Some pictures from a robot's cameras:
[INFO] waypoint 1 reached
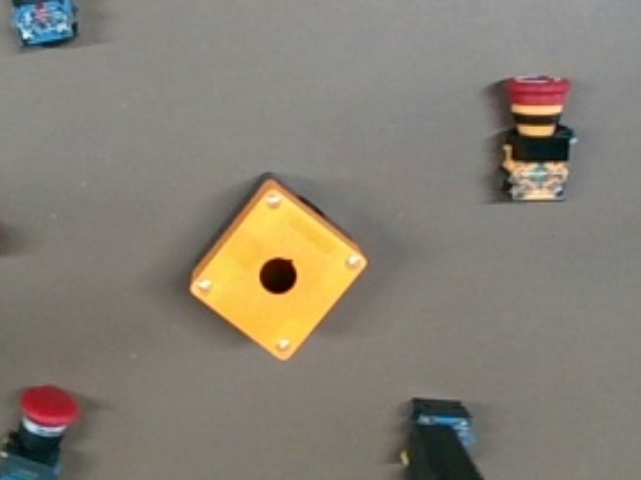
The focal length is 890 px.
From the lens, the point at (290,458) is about 613 mm away.
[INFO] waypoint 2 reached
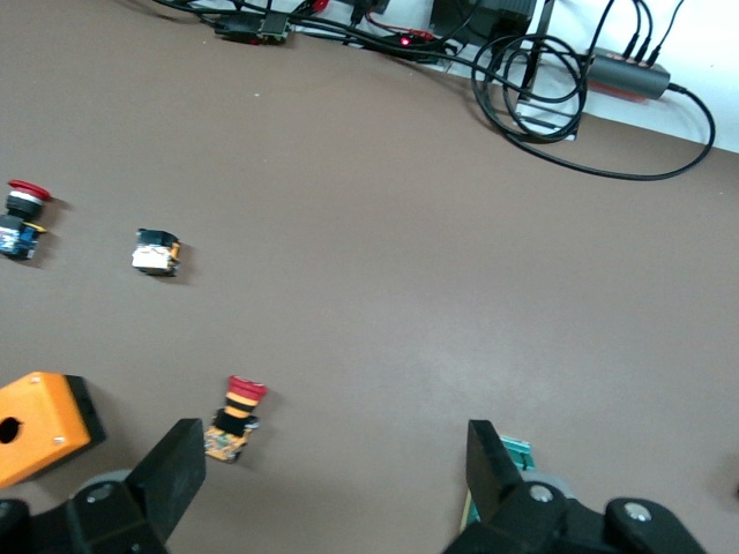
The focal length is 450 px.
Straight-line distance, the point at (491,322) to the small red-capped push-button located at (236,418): 272 mm.
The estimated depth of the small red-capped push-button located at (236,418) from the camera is 415 mm.
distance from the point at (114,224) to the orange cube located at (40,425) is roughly 218 mm
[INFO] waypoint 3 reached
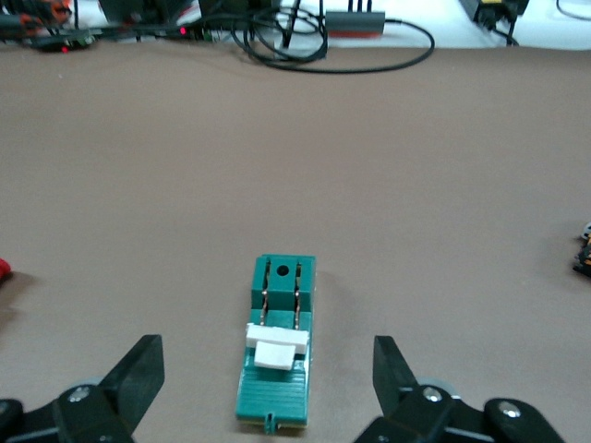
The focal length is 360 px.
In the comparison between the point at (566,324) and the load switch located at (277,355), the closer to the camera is the load switch located at (277,355).
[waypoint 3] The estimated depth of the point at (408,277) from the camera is 294 mm.
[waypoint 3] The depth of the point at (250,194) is 360 mm.
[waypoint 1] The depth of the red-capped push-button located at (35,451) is 570 mm.
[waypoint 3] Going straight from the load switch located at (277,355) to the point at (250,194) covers 188 mm.
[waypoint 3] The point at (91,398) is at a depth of 103 mm.
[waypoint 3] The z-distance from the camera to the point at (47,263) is 316 mm.
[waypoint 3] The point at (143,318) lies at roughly 280 mm from the camera.
